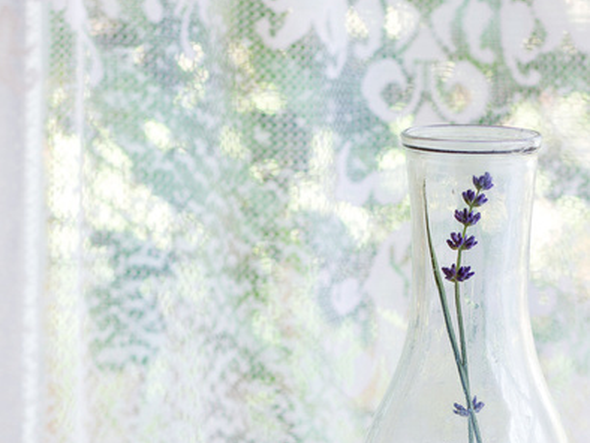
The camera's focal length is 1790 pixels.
Q1. What depth does the camera see the bottle rim at? Roughly is fine. Answer in a sentence.
A1. From where the picture was taken, the bottle rim is about 79 centimetres away.

Q2. Compute the depth of the lavender sprig inside bottle at x=458, y=279 in camera coordinates. Roughly is fine. Answer in a sentence.
A2. The camera sees the lavender sprig inside bottle at x=458, y=279 at a depth of 78 centimetres.

Q3. How far are the lavender sprig inside bottle at x=458, y=279 and the bottle rim at x=470, y=139 from each other? Roughly is fine. Answer in a sentence.
A3. The real-world distance between the lavender sprig inside bottle at x=458, y=279 and the bottle rim at x=470, y=139 is approximately 6 centimetres.

Q4. please estimate depth for the spot at x=515, y=229
Roughly is fine. Answer in a sentence.
A4. The spot at x=515, y=229 lies at roughly 79 centimetres from the camera.

Q5. What distance separates the spot at x=481, y=412 from the camera? Roughly is fine. Answer in a sentence.
A5. The image puts the spot at x=481, y=412 at a depth of 78 centimetres.

Q6. Which is farther from the spot the photo was taken from, the spot at x=490, y=174 or the spot at x=32, y=11? Answer in a sentence.
A6. Of the spot at x=490, y=174 and the spot at x=32, y=11, the one sitting further away is the spot at x=32, y=11.

